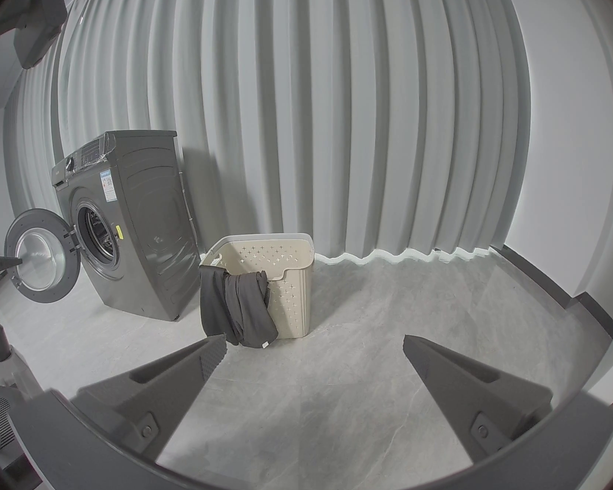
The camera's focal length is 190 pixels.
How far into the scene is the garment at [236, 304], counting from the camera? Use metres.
0.563 m

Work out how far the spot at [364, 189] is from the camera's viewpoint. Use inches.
40.2 in

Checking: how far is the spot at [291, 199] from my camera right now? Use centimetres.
105.4 cm

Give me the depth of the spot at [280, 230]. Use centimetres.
118.6 cm

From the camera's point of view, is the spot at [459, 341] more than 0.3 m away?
yes

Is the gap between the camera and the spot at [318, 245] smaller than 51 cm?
no

